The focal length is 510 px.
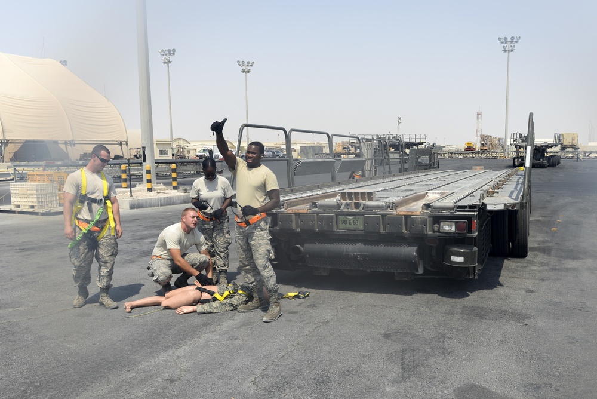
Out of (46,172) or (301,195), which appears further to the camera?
(46,172)

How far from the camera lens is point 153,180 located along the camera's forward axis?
2117 centimetres

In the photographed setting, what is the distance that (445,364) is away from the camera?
3992 mm

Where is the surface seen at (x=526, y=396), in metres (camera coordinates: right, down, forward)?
(1.56, 1.35, 3.47)

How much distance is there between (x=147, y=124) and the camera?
1883cm

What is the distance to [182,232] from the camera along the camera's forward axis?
6.10 m

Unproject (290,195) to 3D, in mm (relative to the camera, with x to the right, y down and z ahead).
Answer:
(-123, -68, 7719)

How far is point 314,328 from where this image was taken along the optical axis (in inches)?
191

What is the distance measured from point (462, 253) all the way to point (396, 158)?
10.1 meters

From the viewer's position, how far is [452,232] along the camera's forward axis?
5.34 m

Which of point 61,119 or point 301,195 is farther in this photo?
point 61,119

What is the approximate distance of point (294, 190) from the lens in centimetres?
824

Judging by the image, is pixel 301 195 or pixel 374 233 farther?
pixel 301 195

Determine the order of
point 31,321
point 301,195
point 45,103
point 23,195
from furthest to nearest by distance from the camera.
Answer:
point 45,103, point 23,195, point 301,195, point 31,321

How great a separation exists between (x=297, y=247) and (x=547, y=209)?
1105cm

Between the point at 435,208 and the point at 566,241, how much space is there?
541 centimetres

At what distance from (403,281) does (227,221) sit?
7.90 ft

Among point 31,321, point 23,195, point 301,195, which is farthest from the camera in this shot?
point 23,195

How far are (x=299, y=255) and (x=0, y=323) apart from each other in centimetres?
328

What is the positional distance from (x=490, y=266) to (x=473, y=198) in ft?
5.03

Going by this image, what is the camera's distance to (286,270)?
685cm

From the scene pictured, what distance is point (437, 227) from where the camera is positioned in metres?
5.43

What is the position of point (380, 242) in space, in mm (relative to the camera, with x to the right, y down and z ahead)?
(942, 490, 5812)
